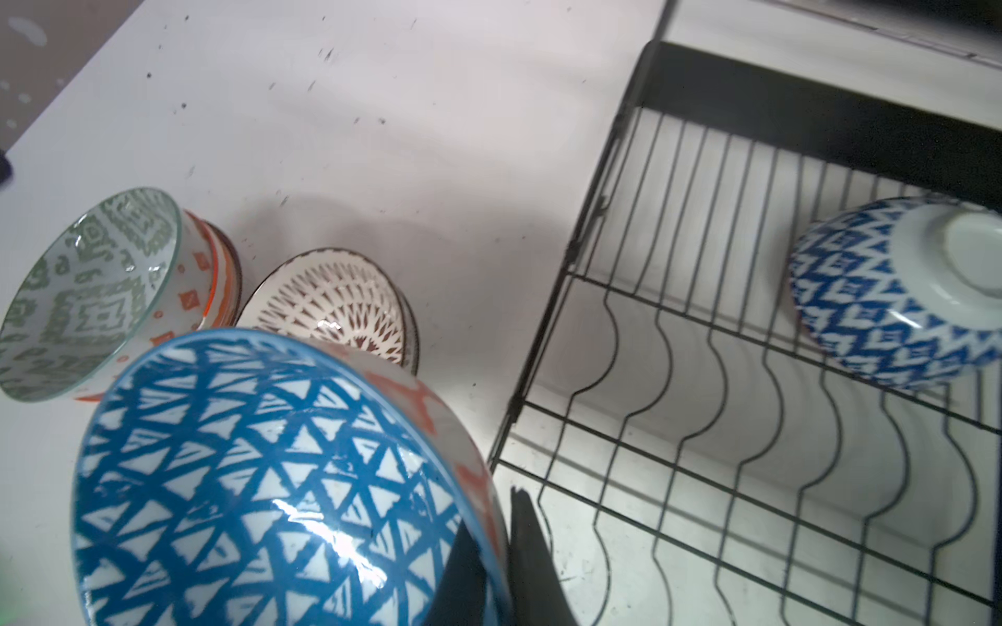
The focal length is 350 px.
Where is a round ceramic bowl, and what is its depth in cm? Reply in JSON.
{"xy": [895, 277], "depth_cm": 19.4}
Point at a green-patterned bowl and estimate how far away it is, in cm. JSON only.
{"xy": [112, 292], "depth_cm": 23.2}
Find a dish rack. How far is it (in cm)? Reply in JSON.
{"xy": [746, 488], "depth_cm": 20.9}
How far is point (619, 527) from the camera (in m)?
0.21
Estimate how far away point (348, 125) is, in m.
0.33
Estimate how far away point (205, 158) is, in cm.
32.3
